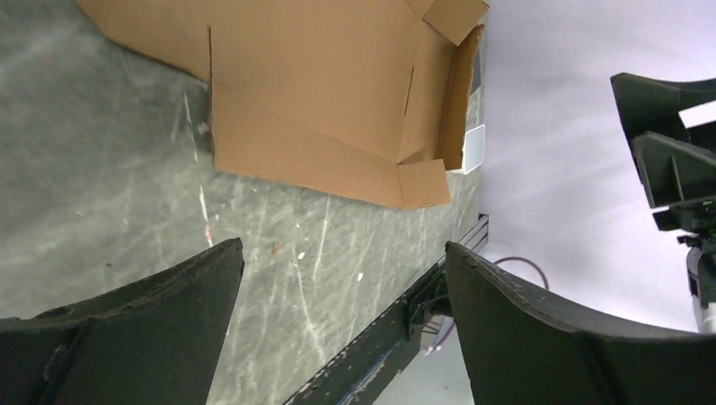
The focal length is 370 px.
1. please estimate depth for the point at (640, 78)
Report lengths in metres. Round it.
0.37 m
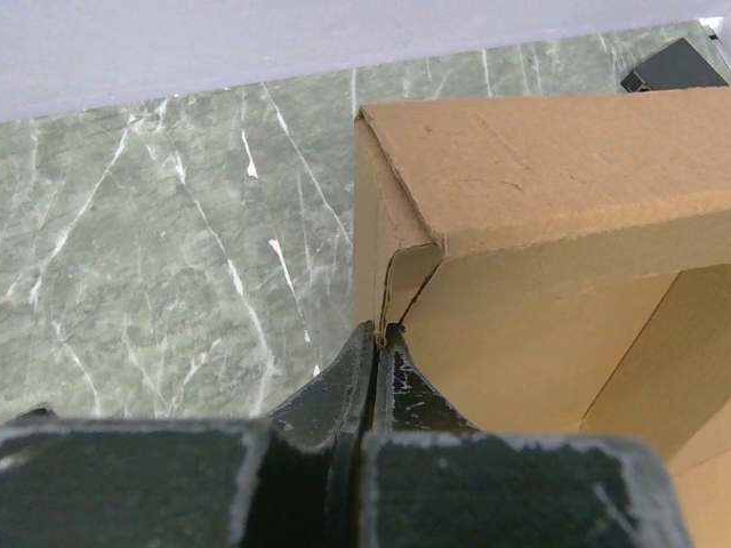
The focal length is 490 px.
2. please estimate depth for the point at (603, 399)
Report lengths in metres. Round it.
0.32 m
